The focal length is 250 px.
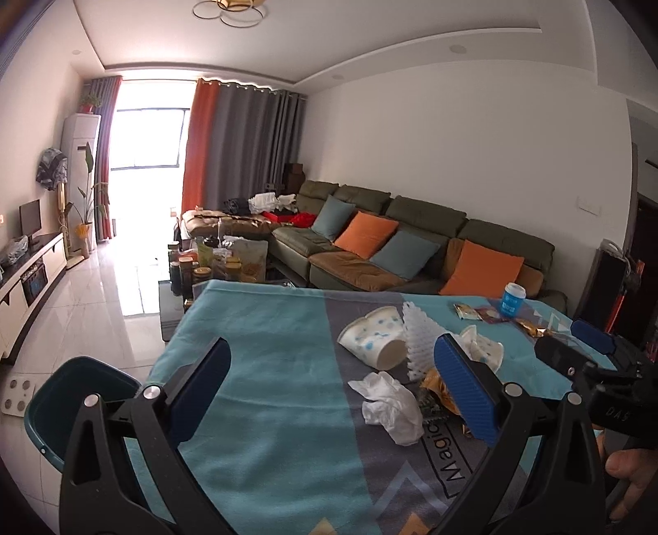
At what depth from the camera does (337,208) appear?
2.346 m

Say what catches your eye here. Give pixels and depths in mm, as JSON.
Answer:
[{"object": "teal cloth", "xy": [263, 371], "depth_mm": 258}, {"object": "crumpled tissue", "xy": [389, 405], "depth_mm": 199}]

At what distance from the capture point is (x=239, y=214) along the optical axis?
271.5 centimetres

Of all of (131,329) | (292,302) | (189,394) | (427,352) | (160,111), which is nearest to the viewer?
(189,394)

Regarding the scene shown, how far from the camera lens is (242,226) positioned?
2147 mm

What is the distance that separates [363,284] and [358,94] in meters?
2.517

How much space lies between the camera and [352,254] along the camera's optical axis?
190.5 cm

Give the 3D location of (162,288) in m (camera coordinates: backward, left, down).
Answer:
(-1.011, 0.815, 0.106)

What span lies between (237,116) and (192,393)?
12.642ft

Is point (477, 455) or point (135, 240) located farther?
point (135, 240)

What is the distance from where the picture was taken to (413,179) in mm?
2115

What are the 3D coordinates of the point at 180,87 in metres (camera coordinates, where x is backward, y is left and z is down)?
(-2.414, 2.168, -2.556)

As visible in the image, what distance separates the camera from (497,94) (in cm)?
132.1

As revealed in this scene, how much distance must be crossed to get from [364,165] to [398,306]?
245.1 cm

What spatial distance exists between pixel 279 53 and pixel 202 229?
2.186m

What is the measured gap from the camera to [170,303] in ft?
2.932

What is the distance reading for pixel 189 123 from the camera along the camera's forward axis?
2616mm
